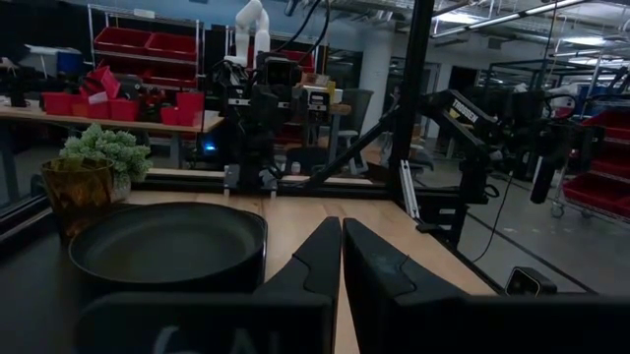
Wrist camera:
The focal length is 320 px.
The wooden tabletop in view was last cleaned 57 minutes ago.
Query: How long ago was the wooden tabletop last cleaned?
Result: 57 minutes ago
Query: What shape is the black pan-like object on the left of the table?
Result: It is round with a raised rim.
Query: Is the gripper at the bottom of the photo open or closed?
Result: Nearly closed
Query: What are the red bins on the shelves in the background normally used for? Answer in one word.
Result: Storage
Query: What is the distance between the camera and the point at (x=338, y=251) in cm? Use a full sentence.
Result: From the viewpoint of this photo, the point at (x=338, y=251) is 7.9 cm away.
